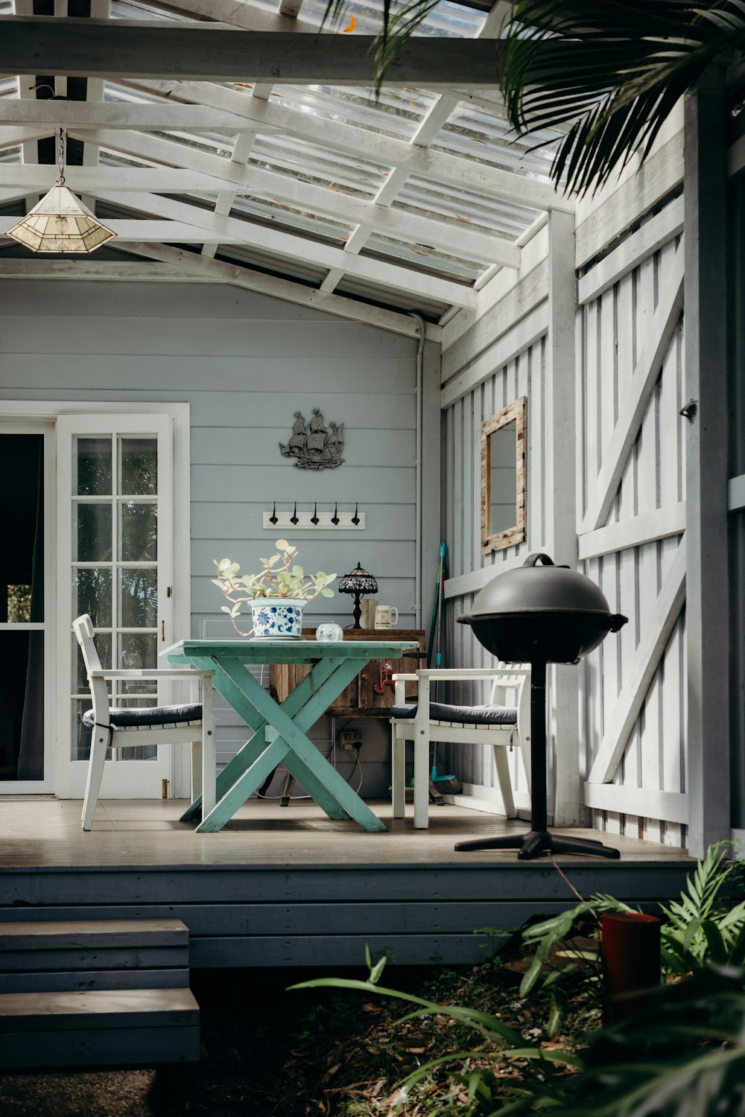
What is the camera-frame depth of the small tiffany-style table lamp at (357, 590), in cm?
691.4
